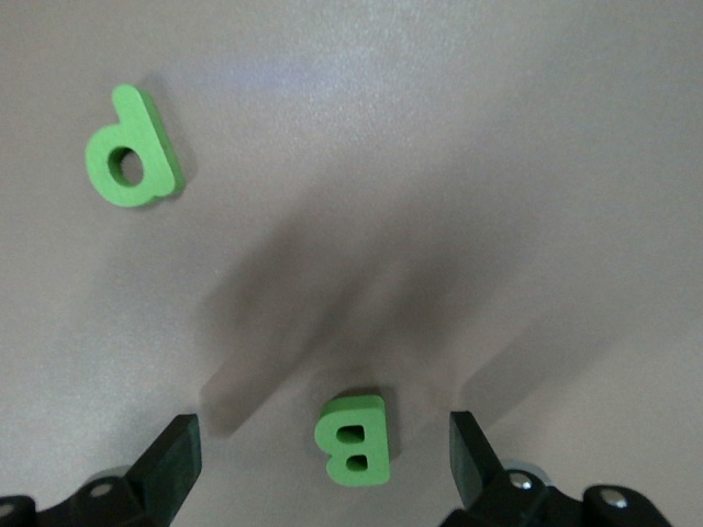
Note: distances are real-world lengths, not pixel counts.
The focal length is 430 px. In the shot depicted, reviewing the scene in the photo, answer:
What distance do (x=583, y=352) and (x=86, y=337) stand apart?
17.1 cm

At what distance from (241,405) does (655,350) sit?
0.478 ft

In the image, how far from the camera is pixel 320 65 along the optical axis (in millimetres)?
124

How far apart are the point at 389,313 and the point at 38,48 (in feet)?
0.43

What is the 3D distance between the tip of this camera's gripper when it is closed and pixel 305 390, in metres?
0.02

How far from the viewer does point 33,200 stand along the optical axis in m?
0.13

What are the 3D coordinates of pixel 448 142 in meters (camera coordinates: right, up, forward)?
(0.029, 0.037, 0.129)

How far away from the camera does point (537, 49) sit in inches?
4.84

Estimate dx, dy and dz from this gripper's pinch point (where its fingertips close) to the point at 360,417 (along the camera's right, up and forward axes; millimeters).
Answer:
(13, 8, -19)

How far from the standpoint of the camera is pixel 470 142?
0.13 metres

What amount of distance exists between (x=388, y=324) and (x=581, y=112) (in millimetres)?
89

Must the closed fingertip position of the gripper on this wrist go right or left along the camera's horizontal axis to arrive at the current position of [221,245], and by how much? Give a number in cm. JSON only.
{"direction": "left", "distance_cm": 3.2}

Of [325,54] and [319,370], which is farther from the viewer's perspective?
[319,370]

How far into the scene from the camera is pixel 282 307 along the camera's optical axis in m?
0.14

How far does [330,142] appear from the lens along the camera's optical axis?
0.423 ft

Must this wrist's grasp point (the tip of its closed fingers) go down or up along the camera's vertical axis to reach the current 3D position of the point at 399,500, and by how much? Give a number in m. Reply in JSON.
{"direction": "down", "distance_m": 0.029}

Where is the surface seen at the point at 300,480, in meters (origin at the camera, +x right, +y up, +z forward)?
(-0.020, -0.080, 0.158)

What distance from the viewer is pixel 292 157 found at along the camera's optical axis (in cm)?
13.0

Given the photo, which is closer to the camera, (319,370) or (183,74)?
(183,74)

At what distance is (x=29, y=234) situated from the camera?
0.444 feet

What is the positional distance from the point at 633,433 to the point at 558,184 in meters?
0.10

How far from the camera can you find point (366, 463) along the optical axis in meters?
0.15

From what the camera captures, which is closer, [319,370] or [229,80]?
[229,80]

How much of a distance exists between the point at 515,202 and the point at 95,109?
132 mm

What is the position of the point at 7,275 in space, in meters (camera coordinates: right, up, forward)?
(-0.114, -0.003, 0.139)
